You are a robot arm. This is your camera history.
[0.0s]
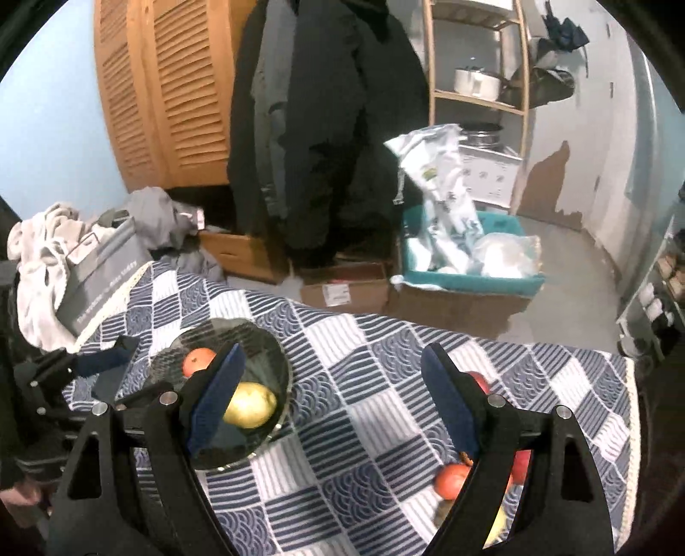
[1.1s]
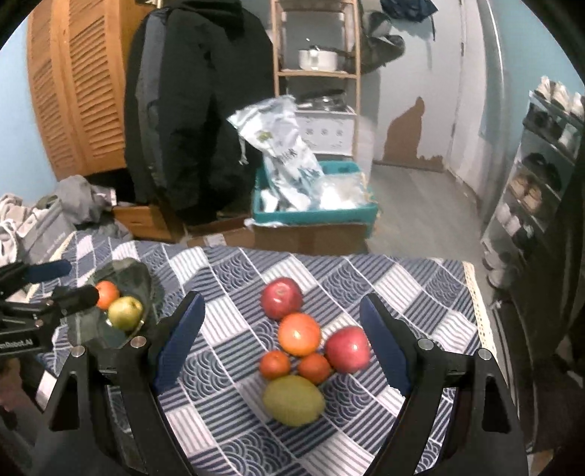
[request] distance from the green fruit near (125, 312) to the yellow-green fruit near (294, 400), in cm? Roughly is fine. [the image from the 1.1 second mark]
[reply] 30 cm
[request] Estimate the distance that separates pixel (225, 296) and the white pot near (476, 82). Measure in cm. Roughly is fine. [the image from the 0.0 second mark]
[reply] 85 cm
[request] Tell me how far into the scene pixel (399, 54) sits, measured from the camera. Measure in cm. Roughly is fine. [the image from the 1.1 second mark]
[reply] 57 cm
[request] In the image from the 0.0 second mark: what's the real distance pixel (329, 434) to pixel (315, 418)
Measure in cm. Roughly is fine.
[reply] 3 cm
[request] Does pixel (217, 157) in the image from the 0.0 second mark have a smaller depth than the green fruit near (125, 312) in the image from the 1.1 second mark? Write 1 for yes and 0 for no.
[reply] 0
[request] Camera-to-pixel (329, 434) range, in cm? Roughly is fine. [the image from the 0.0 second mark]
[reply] 28 cm
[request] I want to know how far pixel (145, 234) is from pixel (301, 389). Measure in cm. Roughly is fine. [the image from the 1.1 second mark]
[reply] 105 cm
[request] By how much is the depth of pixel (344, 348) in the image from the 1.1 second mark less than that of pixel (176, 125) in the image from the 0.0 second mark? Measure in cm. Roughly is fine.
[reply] 38 cm
